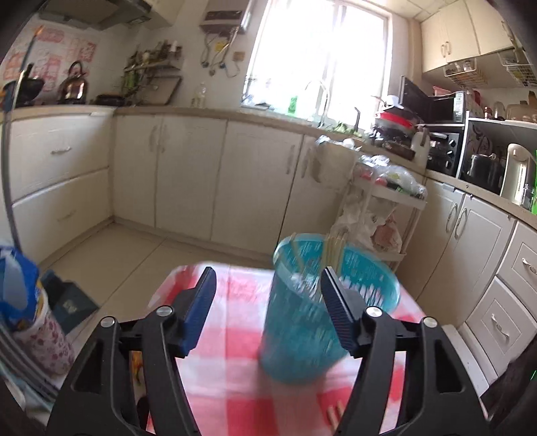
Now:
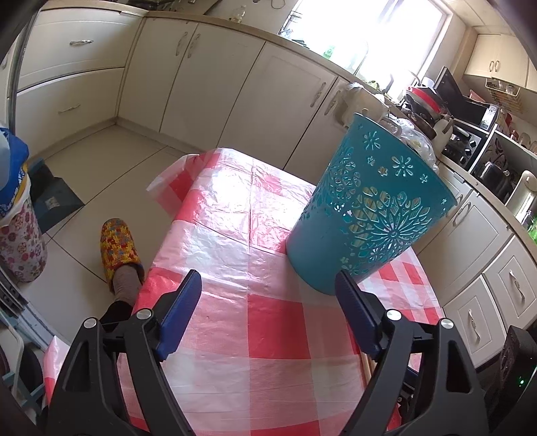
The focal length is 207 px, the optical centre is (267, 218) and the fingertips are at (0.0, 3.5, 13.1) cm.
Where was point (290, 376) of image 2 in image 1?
out of view
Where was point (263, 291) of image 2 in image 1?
[238, 395]
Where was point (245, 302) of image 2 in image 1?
[223, 405]
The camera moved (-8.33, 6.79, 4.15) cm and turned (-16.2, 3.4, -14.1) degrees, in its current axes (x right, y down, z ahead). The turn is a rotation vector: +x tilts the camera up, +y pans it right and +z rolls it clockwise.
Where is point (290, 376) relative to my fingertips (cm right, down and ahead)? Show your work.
In image 1: out of view, so can't triangulate
Depth by eye ≈ 12.1 cm
Right of the camera ≈ 1.7 cm
Down from the camera ≈ 11.9 cm
Offset = (right, down, depth) − fingertips = (1.7, 11.9, 12.1) − (0.0, 3.5, 13.1) = (1.7, 8.4, -1.0) cm
Between the fingers? no
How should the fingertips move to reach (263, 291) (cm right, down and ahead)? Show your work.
In image 1: (238, 395)
Lens distortion: too large to triangulate
Depth by eye ≈ 17.3 cm
Right of the camera ≈ -0.3 cm
Down from the camera ≈ 6.5 cm
Offset = (right, down, depth) − fingertips = (-0.3, 6.5, 17.3) − (0.0, 3.5, 13.1) = (-0.3, 3.0, 4.2) cm
Between the fingers? no
